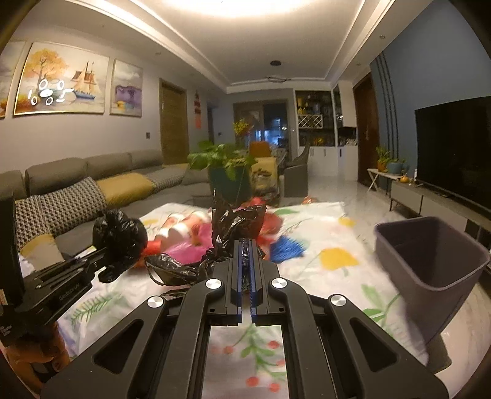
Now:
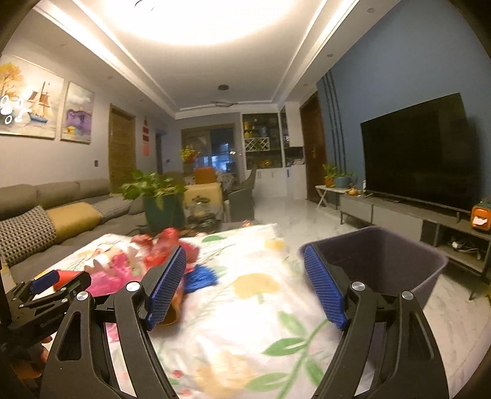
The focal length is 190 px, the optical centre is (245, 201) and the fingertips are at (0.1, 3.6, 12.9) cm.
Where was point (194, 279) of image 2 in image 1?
[280, 250]
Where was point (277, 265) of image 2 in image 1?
[354, 242]
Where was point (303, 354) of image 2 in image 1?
[383, 323]
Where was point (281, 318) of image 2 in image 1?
[365, 290]
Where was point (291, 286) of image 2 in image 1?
[368, 262]
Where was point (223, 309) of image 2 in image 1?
[315, 280]
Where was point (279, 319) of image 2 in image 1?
[363, 291]
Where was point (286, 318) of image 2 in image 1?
[368, 291]
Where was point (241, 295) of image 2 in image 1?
[328, 267]
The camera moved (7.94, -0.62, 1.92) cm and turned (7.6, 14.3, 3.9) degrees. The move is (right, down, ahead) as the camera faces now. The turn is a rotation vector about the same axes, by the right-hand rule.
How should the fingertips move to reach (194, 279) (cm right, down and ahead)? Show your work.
In image 1: (280, 250)
Lens distortion: too large to triangulate
Depth by eye ≈ 30.7 cm
Right of the camera ≈ -9.0 cm
Down from the camera ≈ 13.8 cm
From the fingertips = (right, down, depth) − fingertips = (-9.0, 13.8, 30.7) − (0.1, 3.6, 12.9) = (-9.1, 10.2, 17.8) cm
Would the fingertips close on that exact spot? no
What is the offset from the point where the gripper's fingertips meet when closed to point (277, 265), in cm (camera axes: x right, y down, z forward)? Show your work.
In image 1: (354, 242)
Lens distortion: too large to triangulate
Depth by eye ≈ 36.4 cm
Right of the camera ≈ 6.4 cm
Down from the camera ≈ 12.9 cm
From the fingertips = (right, down, depth) − fingertips = (6.4, 12.9, 36.4) − (0.1, 3.6, 12.9) = (6.3, 9.3, 23.5) cm
Would the fingertips close on that exact spot? no
